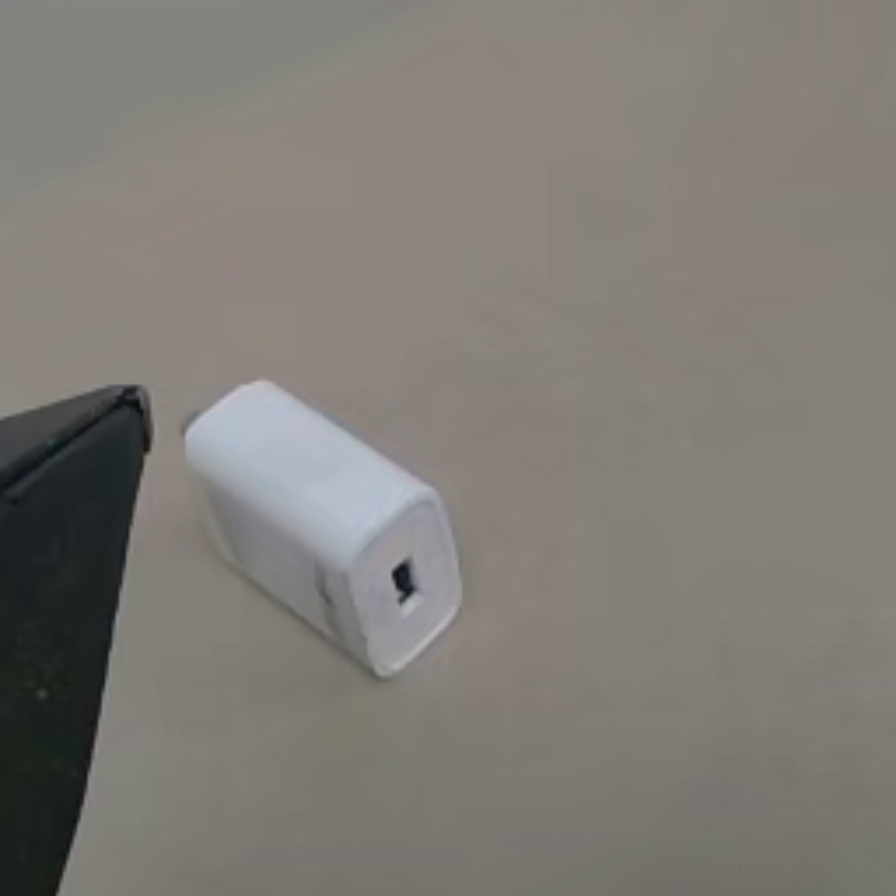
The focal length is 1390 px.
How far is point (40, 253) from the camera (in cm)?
33.6
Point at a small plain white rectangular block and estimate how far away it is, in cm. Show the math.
Location: (323, 530)
Opposite edges: (195, 420), (449, 618)
Apparent span = √((449 − 195)² + (618 − 420)²) = 322 px
Real span ≈ 5.4 cm
Depth = focal length × real span ÷ apparent span = 1390 × 5.4 ÷ 322 = 23.3 cm
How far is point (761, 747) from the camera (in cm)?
20.9
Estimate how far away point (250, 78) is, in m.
0.38
